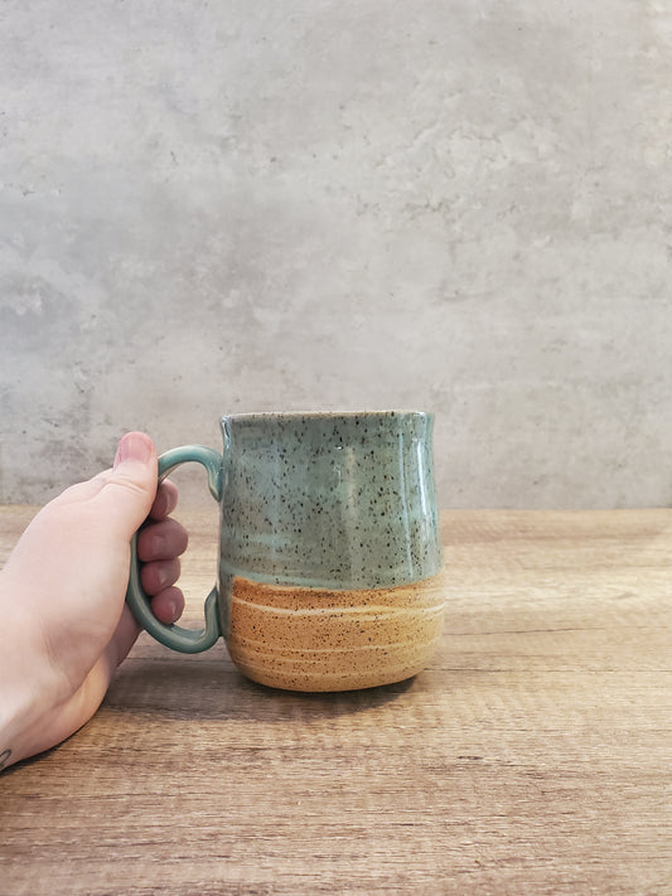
<question>Along the viewing direction, how far away is point 49,608?</question>
<answer>39.1 centimeters</answer>
<question>Say whether the mug lip is located less than 70 centimeters from the camera that shot this. (yes/no)</question>
<answer>yes</answer>
<question>Find the distance between the turquoise glazed mug at 318,550 and the camera.</question>
<answer>42.0 centimeters</answer>
<question>How much distance separates the camera from point 404,532?</question>
<answer>43.1 centimeters</answer>
<question>How far does the mug handle at 134,579 lie from the point of view of this shot?</question>
<answer>43.9 centimeters</answer>
<question>the depth at the unglazed clay base?</question>
<answer>41.8 centimeters</answer>
<question>Estimate the camera's range to point 189,718.</question>
<answer>42.3 centimeters</answer>
<question>Guess how far point 381,468 is from the lens.</question>
<answer>42.7 centimeters</answer>
